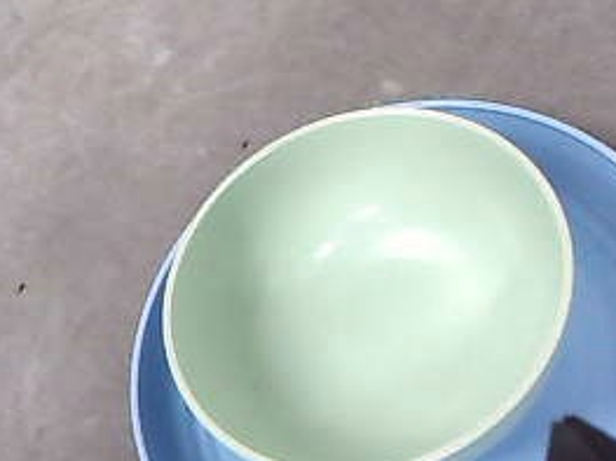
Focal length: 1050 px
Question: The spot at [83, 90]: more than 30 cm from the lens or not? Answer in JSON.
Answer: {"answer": true}

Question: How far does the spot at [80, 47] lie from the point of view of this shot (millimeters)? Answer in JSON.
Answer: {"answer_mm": 536}

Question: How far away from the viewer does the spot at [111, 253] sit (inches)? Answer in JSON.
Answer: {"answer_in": 18.1}

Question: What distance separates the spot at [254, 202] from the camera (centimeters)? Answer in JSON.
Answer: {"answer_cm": 39.3}

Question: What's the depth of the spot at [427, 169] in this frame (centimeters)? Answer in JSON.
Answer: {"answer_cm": 38.9}

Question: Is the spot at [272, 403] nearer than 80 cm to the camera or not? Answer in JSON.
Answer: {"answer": true}

